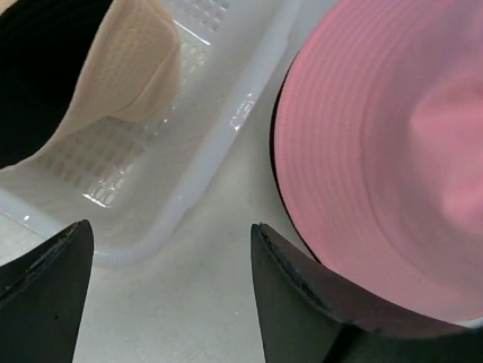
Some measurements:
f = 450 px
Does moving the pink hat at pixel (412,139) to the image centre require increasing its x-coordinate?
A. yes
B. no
B
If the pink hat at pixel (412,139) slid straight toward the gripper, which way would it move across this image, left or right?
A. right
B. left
B
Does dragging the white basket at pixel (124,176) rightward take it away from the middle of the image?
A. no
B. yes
A
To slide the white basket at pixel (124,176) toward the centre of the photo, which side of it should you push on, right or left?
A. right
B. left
B
